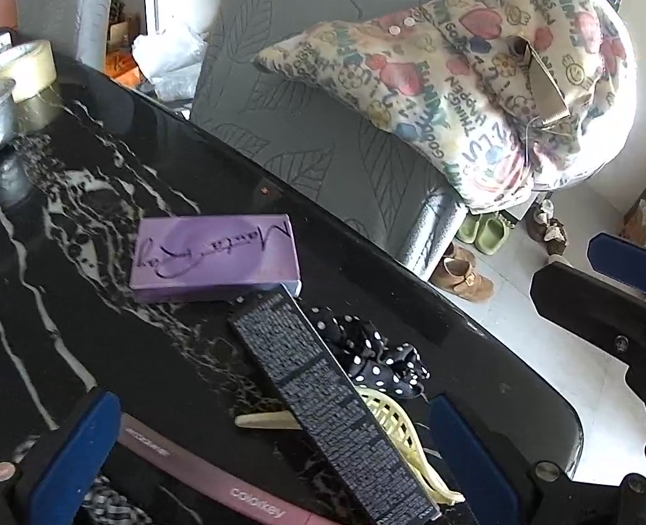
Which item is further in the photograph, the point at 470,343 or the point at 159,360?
the point at 470,343

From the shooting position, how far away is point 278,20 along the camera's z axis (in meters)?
0.39

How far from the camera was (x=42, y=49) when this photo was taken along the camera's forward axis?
30.7 cm

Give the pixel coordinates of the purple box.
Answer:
(211, 258)

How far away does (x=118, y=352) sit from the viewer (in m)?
0.17

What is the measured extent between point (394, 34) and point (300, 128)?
0.536ft

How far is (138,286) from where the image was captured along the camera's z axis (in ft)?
0.58

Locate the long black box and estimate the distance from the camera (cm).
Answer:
(329,413), 13.2 cm

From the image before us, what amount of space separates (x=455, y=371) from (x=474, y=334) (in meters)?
0.03

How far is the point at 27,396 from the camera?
5.49 inches

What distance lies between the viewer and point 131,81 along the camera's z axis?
1570 millimetres

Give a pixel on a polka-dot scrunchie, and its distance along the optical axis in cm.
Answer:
[372,357], 16.7 cm

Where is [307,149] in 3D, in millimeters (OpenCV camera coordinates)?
(-15, -128, 419)

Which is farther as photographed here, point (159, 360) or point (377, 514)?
point (159, 360)

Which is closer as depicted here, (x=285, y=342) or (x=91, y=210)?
(x=285, y=342)

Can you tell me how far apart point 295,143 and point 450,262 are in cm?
89.0

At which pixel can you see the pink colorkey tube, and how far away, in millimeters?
(267, 506), 127 millimeters

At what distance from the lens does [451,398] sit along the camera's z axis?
102mm

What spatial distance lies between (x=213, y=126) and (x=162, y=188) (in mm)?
268

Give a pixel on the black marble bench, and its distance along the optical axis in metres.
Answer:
(38, 258), 0.190 metres

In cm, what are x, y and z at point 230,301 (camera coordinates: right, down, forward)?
(-5.0, 2.1, 20.0)

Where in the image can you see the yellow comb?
(403, 438)

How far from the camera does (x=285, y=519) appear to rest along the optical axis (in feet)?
0.41
